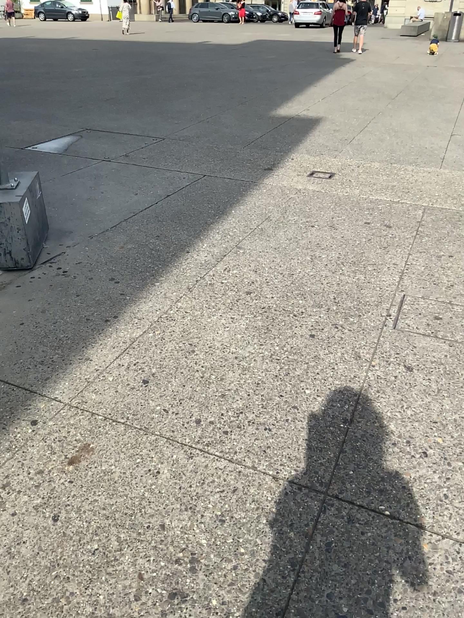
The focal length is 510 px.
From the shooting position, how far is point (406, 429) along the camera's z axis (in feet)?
6.77

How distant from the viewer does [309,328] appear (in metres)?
2.71

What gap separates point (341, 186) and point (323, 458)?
3.43m

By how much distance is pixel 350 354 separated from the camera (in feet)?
8.23

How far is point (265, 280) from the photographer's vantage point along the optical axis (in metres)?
3.18

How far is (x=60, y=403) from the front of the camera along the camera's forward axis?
2191mm

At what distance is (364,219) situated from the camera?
13.4 ft

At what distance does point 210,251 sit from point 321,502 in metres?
2.11

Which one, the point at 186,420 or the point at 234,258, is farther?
the point at 234,258

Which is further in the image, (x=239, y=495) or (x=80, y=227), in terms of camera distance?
(x=80, y=227)

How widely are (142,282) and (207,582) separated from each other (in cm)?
194

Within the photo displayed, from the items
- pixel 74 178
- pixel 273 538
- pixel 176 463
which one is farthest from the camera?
pixel 74 178

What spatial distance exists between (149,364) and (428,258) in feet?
6.78

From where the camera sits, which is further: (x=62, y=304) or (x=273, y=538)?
(x=62, y=304)

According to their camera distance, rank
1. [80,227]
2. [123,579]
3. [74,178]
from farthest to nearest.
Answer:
[74,178] > [80,227] > [123,579]

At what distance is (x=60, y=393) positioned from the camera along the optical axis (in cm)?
224

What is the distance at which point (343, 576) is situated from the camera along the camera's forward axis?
1539mm

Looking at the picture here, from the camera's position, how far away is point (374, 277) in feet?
10.6

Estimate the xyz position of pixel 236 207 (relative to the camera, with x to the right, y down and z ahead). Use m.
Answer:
(0.05, -0.79, 4.31)

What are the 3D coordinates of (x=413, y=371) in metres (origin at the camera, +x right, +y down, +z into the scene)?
(0.85, 0.32, 2.39)

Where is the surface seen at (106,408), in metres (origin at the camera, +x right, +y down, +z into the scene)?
(-0.53, 0.45, 2.17)

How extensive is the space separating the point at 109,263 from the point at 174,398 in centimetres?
144

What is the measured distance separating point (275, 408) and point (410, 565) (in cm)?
79
